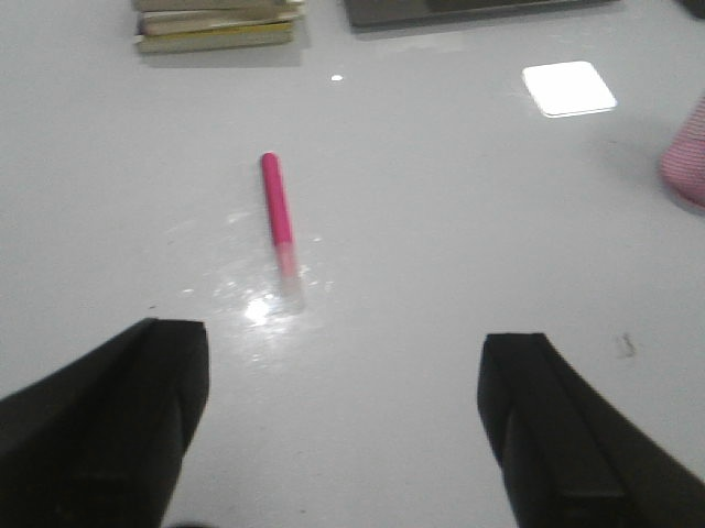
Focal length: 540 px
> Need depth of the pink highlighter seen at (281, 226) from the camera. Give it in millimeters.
393 mm
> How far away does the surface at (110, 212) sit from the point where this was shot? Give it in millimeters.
418 mm
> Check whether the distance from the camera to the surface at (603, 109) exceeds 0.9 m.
no
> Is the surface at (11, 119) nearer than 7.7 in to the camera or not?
no
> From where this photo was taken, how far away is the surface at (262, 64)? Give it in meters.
0.533 m
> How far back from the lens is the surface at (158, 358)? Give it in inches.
3.8 in
